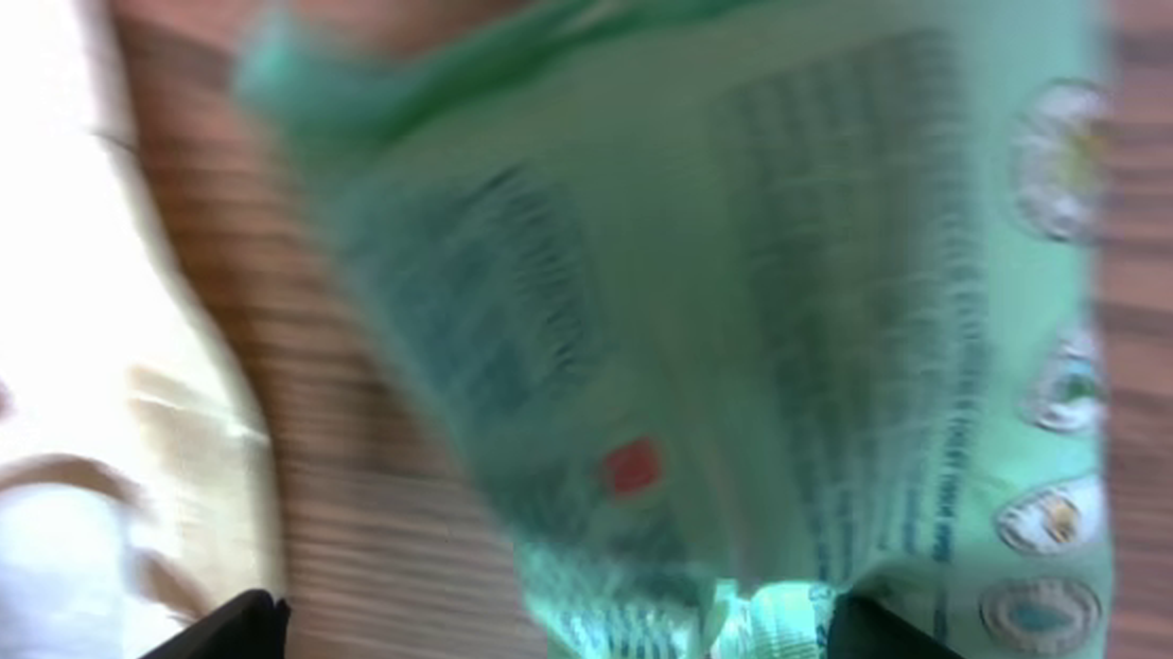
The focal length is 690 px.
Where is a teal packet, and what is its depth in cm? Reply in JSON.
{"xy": [705, 221], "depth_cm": 8.9}
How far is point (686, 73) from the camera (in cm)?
8.4
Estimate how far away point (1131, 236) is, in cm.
8.3
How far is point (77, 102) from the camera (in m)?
0.09
